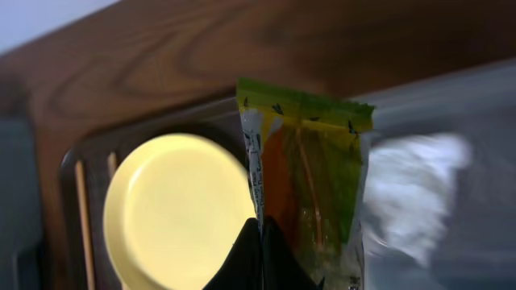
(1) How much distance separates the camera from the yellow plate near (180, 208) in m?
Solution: approximately 0.278 meters
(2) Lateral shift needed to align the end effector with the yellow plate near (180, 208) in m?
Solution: 0.081 meters left
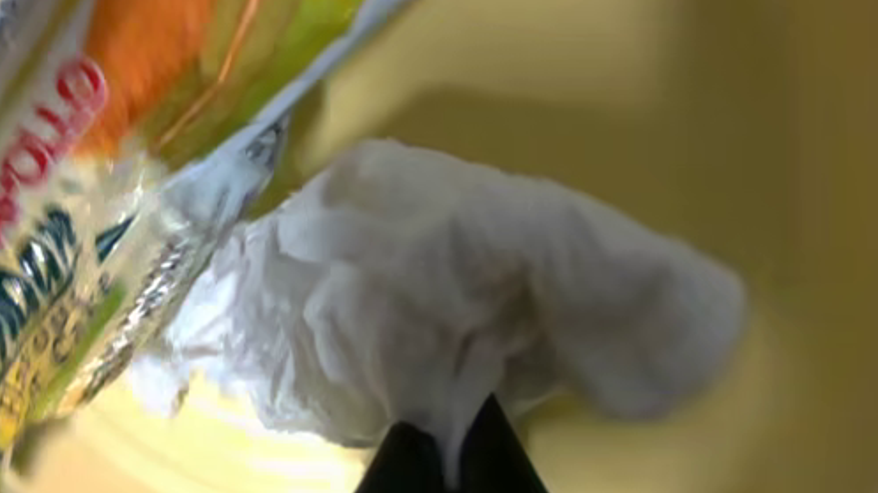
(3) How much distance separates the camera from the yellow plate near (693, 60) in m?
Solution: approximately 0.083 meters
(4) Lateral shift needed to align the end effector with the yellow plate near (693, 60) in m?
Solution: 0.037 meters right
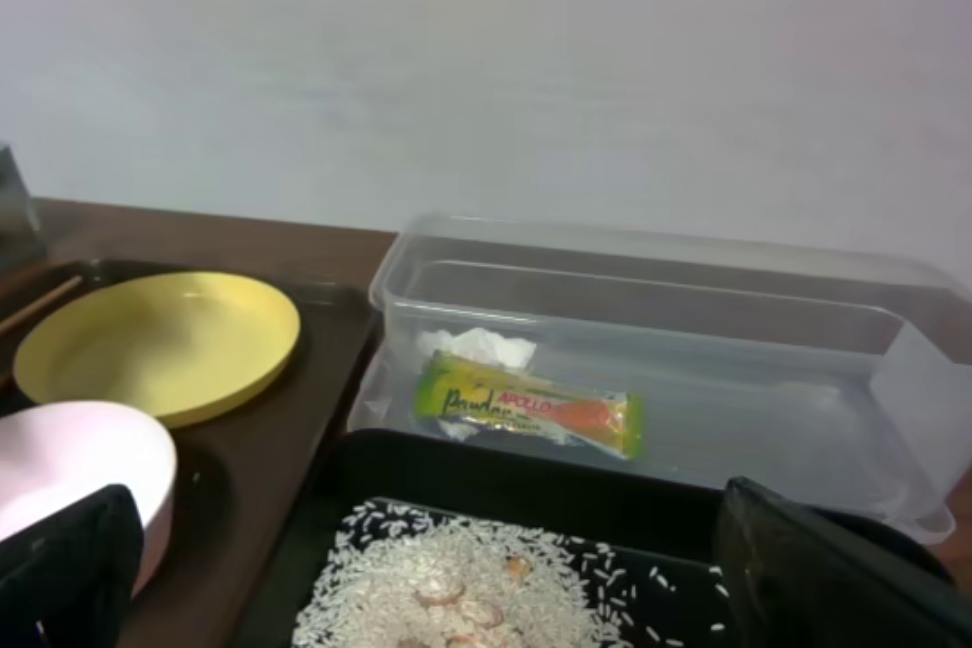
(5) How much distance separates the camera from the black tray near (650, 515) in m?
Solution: approximately 0.276 meters
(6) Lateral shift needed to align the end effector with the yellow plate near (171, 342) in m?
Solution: 0.181 meters left
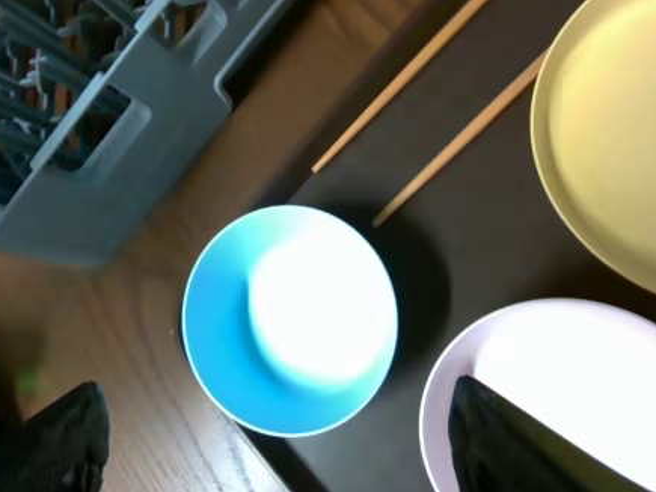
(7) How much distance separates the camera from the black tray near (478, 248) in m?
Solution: approximately 0.267 meters
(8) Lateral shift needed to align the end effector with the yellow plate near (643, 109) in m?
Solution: 0.187 meters right
